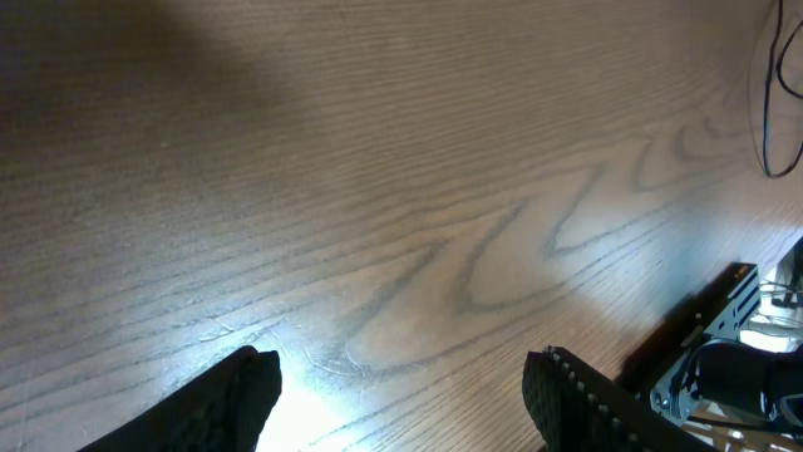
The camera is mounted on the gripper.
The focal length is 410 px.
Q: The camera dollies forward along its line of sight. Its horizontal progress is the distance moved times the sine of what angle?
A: 32 deg.
